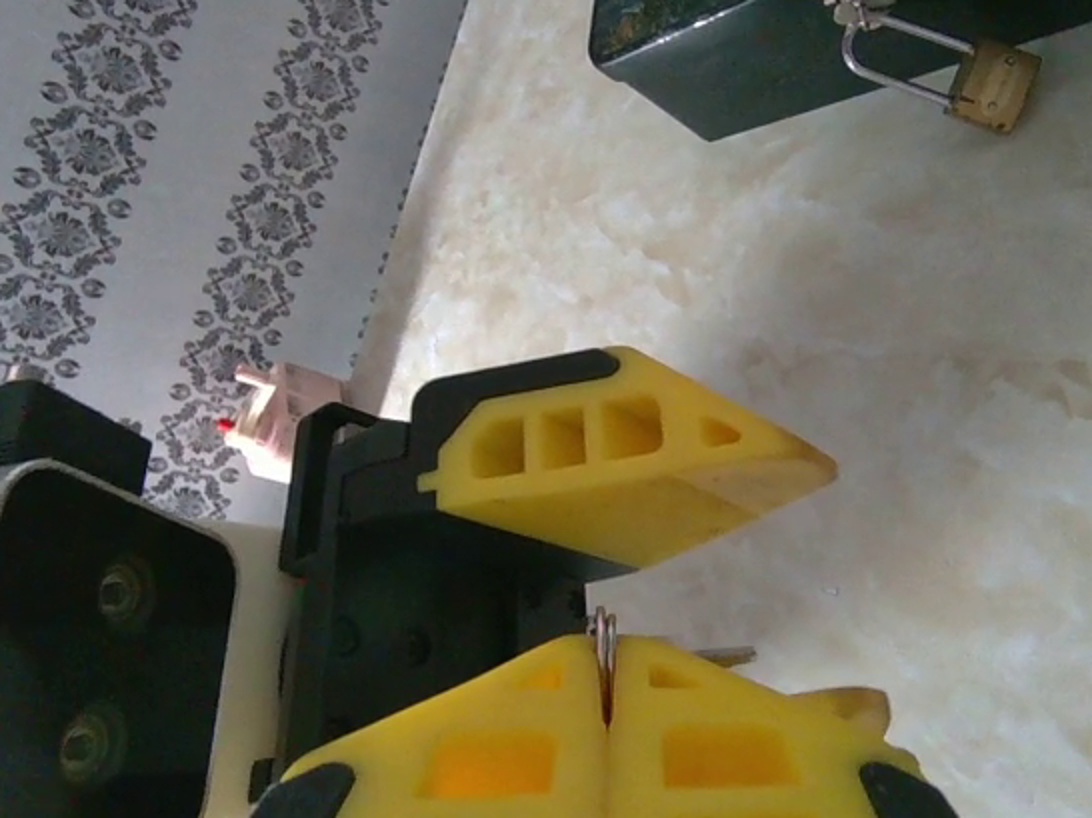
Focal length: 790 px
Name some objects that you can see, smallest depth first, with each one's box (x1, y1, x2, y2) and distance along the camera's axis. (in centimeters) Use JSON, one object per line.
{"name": "brass padlock", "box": [948, 40, 1042, 134], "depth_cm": 29.4}
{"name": "pink plastic object", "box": [218, 362, 344, 484], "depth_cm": 54.2}

